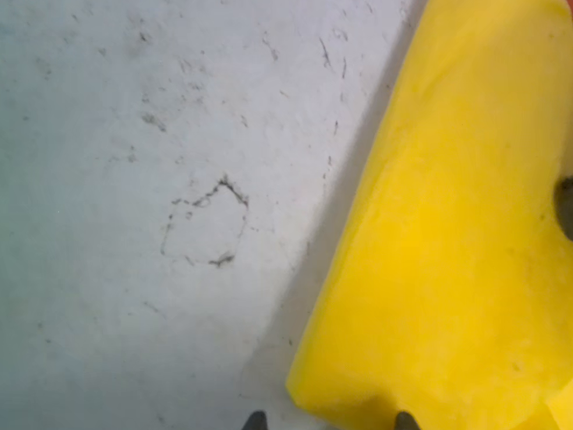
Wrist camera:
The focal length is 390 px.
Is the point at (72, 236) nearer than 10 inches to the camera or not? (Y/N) Y.
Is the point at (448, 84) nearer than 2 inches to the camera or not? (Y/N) N.
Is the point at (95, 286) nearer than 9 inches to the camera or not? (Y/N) Y.
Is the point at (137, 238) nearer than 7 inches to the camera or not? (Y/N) Y.
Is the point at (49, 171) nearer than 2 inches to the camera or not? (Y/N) N.
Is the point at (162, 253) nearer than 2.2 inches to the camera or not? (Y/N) N.
